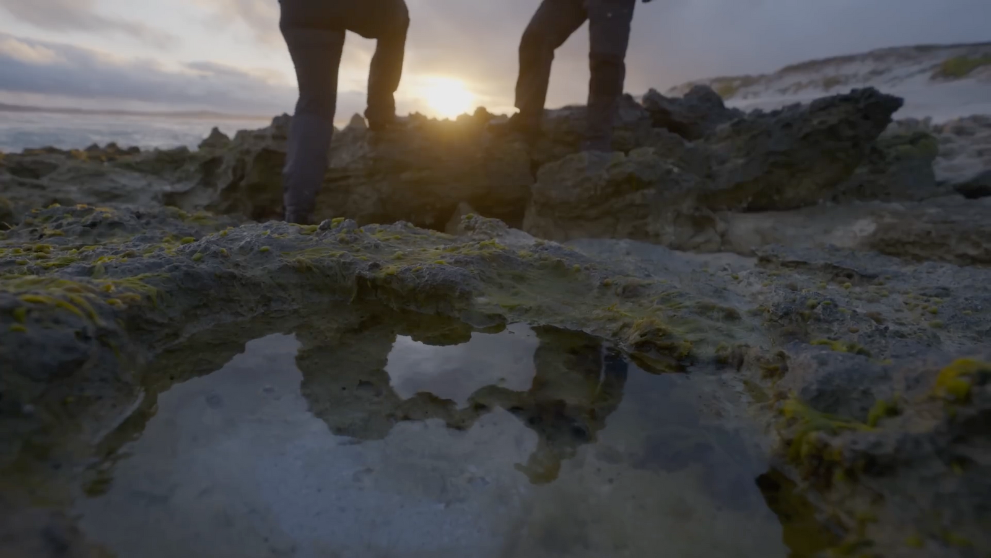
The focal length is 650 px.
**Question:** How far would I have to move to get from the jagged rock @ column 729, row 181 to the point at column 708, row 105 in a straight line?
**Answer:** It comes to 1.35 metres.

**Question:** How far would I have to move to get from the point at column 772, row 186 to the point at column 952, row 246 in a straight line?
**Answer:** It comes to 0.80 metres.

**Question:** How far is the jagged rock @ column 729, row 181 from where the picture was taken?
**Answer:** Roughly 2.90 metres from the viewpoint.

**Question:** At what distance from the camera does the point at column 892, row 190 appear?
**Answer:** Close to 2.88 metres.

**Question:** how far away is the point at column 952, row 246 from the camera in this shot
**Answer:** About 2.27 metres from the camera.

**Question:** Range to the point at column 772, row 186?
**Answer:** Close to 2.92 metres.

